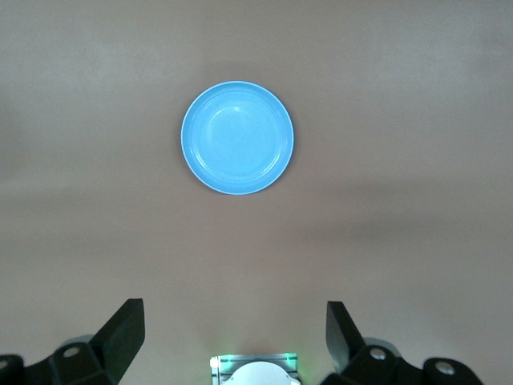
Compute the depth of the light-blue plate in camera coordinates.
56.6 centimeters
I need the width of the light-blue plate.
19.8 centimeters
